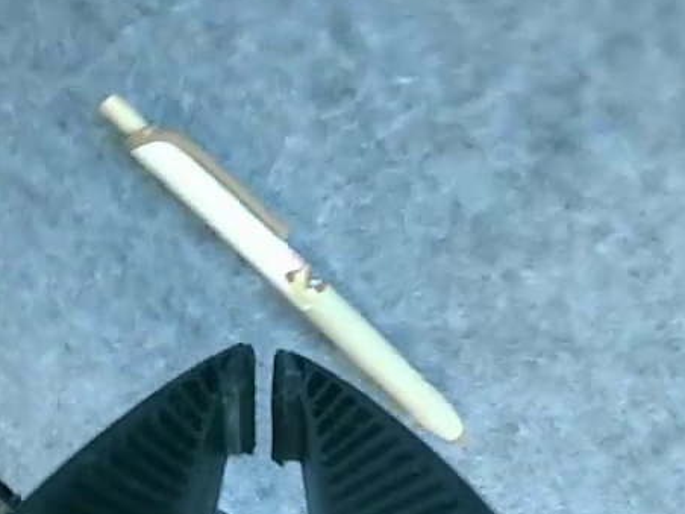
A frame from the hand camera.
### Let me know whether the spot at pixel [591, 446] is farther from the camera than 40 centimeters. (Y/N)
N

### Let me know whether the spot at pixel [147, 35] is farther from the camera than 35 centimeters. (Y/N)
N

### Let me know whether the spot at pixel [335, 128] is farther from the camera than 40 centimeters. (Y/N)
N

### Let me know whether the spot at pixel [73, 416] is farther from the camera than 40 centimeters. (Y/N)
N

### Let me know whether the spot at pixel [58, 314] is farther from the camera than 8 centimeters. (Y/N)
Y

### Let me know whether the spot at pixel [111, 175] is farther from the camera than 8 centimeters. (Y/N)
Y

